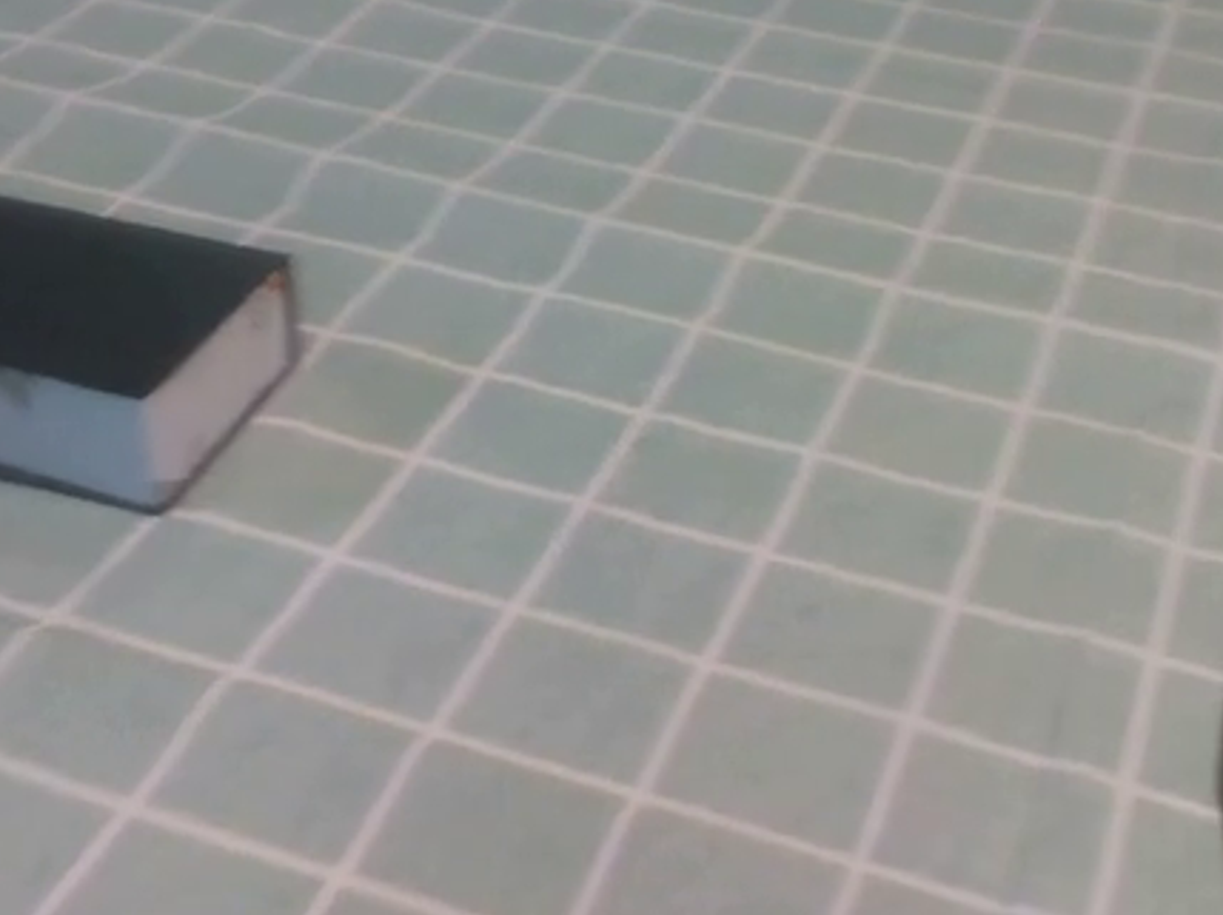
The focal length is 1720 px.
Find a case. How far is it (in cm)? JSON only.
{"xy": [44, 352], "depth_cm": 42.1}
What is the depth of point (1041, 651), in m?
0.425
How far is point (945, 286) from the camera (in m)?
0.559
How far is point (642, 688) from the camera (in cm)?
40.9
